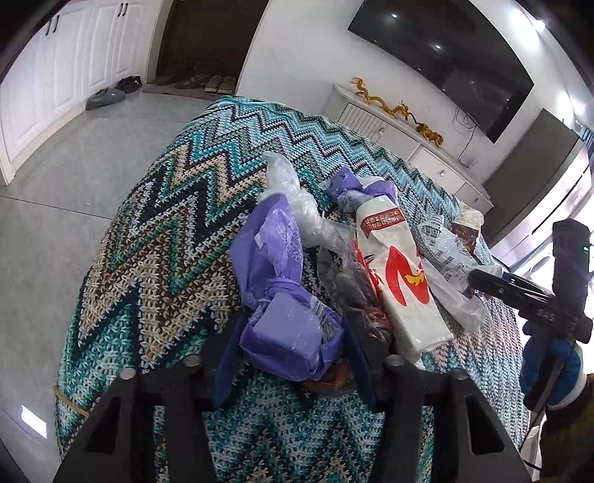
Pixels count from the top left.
Q: What's the 3D distance the spot at (420, 297) to the spot at (152, 304)?
A: Around 17.6 centimeters
Q: What's the 3D distance the spot at (169, 283) to the spot at (379, 81)?
A: Around 167.3 centimeters
Q: What's the 3D distance the spot at (159, 411) to the spot at (450, 336)?
A: Around 18.0 centimeters
Q: For this photo, is the spot at (379, 81) or the spot at (169, 283) closer to the camera?
A: The spot at (169, 283)
Q: Would you say the spot at (258, 64) or the spot at (159, 411) is farther from the camera?
A: The spot at (258, 64)
Q: How much farther from the camera is the spot at (420, 297) than the spot at (450, 336)?
A: Around 2.6 centimeters
Q: Check: the spot at (152, 304) nearer than 7 centimeters to camera? (Y/N)
A: N
